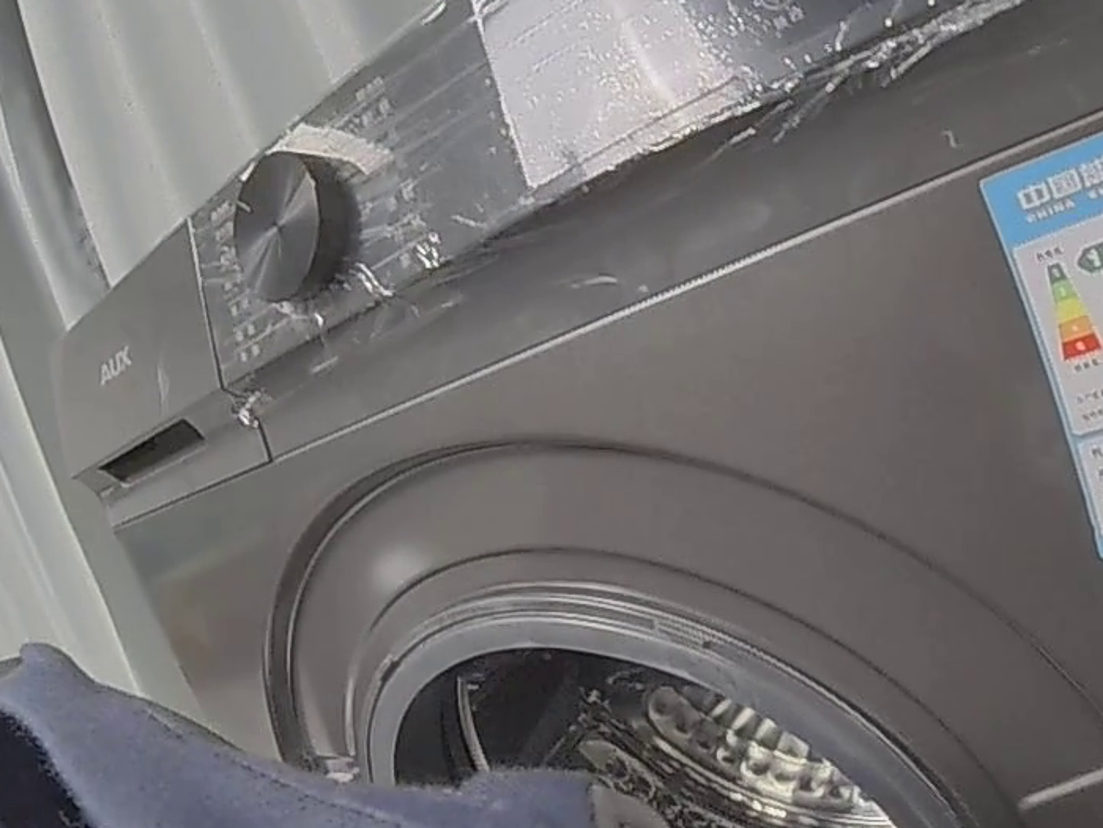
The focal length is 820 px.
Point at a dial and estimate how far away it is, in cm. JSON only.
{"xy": [290, 210], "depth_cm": 30.0}
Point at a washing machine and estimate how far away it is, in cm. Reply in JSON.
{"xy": [763, 369], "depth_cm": 23.8}
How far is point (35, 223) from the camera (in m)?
1.24
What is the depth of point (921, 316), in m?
0.21
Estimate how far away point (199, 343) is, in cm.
36.8
